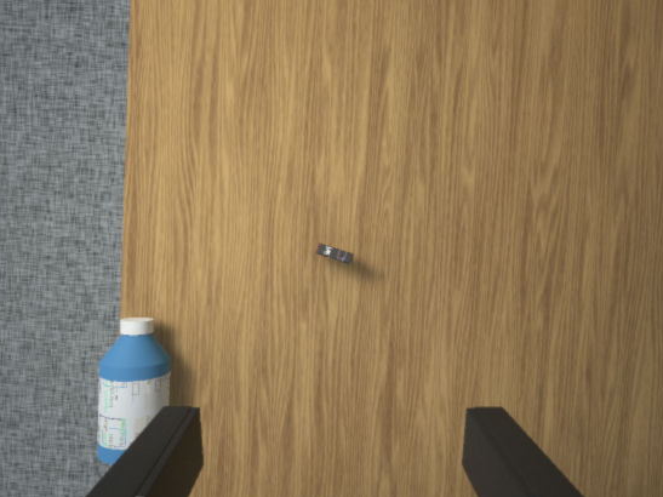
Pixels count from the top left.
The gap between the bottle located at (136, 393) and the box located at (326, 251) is 0.18 meters.
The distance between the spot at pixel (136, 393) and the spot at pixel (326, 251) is 0.22 meters.
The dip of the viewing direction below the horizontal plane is 88°.
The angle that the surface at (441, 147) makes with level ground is 0°.
